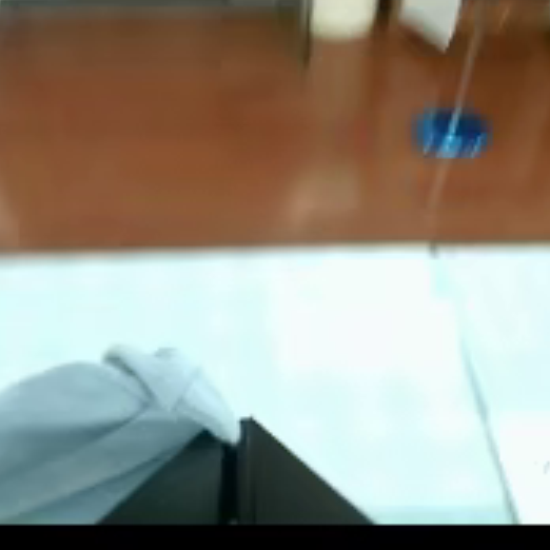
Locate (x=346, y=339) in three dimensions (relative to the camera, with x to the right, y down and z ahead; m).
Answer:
(0.081, 0.075, 0.839)

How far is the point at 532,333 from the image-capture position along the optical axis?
862 mm

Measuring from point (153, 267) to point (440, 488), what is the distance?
41.9cm

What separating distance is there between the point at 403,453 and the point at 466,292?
9.44 inches

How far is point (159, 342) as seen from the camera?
0.818 metres

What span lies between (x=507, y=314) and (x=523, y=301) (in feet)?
0.101

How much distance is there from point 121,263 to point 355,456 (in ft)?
1.213

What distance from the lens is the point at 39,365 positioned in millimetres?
788

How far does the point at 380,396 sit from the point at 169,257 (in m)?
0.311

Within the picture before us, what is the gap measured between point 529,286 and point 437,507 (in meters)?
0.324

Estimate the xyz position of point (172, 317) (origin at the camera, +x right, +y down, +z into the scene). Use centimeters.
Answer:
(-12.0, 5.0, 84.2)

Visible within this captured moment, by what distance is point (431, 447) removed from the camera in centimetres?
76.0

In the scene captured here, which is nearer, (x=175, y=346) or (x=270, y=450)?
(x=270, y=450)

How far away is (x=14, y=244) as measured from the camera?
953 millimetres

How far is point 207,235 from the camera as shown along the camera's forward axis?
3.223 ft

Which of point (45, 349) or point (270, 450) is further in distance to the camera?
point (45, 349)

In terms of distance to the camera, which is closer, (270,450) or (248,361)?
(270,450)

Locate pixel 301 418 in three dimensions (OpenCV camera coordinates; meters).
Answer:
(0.028, 0.153, 0.767)

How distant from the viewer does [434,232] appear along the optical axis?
1005 millimetres

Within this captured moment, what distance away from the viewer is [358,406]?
78.5 centimetres

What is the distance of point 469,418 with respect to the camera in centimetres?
78.5
